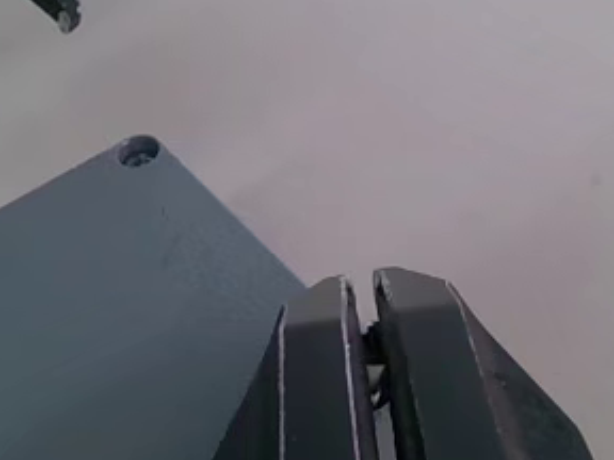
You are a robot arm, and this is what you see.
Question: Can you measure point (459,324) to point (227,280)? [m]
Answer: ~0.048 m

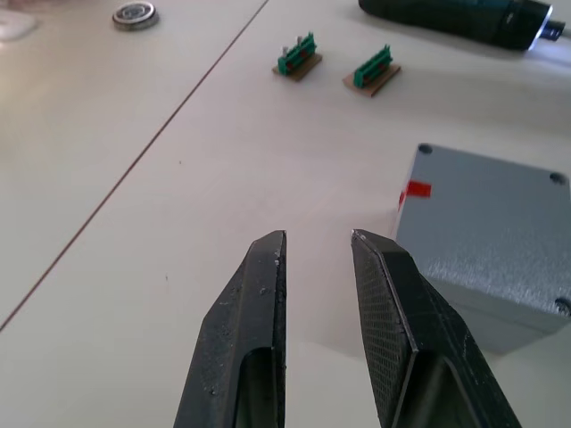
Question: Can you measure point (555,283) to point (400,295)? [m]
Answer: ~0.115 m

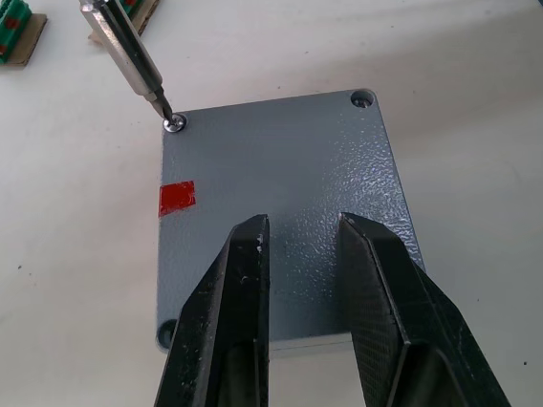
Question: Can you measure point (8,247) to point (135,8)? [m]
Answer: ~0.162 m

